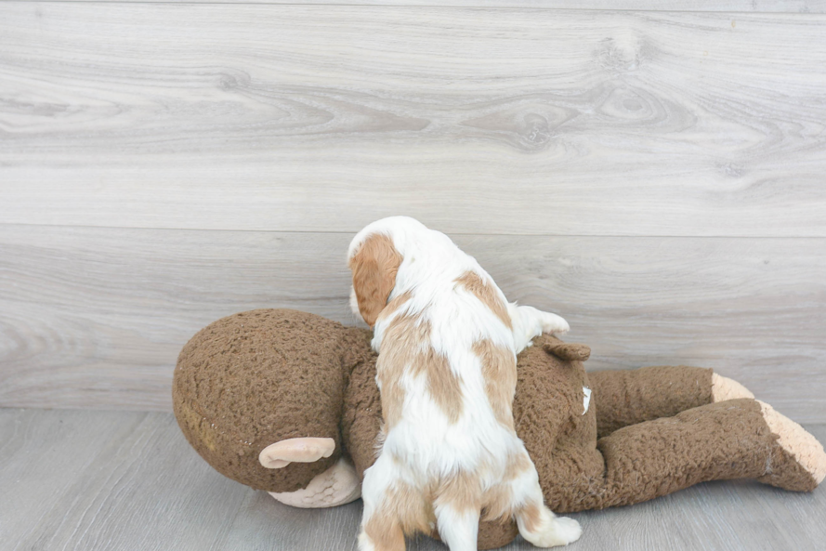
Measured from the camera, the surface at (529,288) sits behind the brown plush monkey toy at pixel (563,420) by 13.5 cm.
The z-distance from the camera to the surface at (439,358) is 74.3 cm.
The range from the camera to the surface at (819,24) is 88.4 cm.
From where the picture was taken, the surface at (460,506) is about 72.1 cm away.
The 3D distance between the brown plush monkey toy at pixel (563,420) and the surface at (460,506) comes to 15.1 cm.
